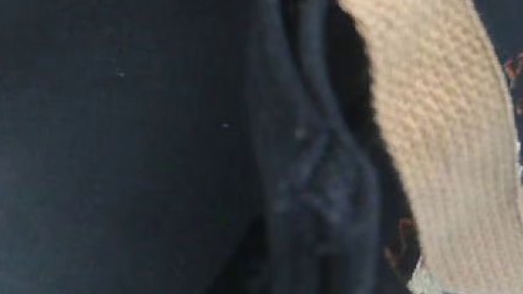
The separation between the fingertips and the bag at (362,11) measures 5.8 cm.
